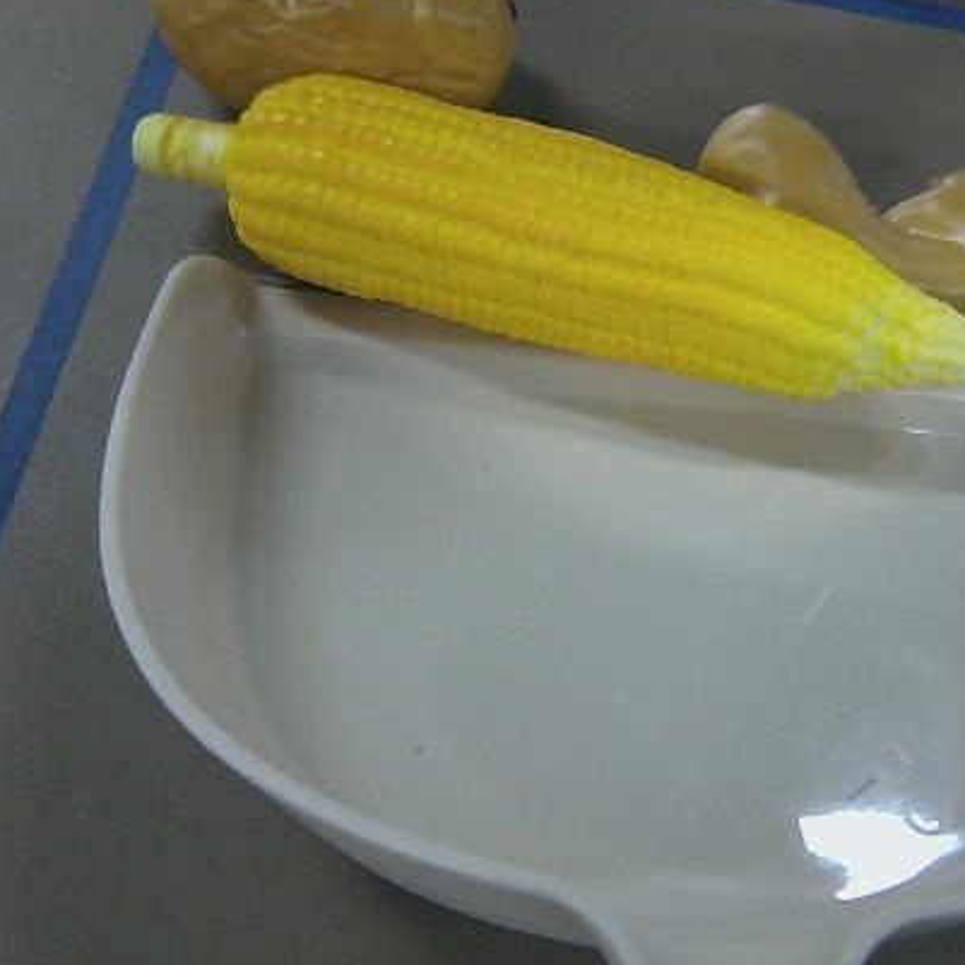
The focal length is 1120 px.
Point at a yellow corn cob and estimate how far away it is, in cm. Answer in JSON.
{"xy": [501, 225], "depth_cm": 24.1}
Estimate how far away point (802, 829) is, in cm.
23.4
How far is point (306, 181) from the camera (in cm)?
24.4
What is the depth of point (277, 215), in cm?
24.8
